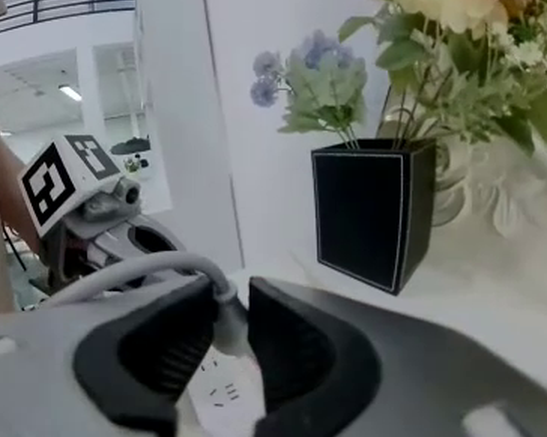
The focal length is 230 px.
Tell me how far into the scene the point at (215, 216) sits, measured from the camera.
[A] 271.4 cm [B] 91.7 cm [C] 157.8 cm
[B] 91.7 cm
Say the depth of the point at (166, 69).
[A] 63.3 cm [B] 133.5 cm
[A] 63.3 cm
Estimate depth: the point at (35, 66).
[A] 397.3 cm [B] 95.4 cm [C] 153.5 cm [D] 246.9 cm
[C] 153.5 cm
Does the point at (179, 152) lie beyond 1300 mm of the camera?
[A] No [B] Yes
[A] No
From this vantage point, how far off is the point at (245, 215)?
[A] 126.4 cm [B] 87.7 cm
[B] 87.7 cm
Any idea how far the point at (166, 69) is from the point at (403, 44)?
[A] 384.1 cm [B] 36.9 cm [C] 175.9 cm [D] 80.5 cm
[D] 80.5 cm
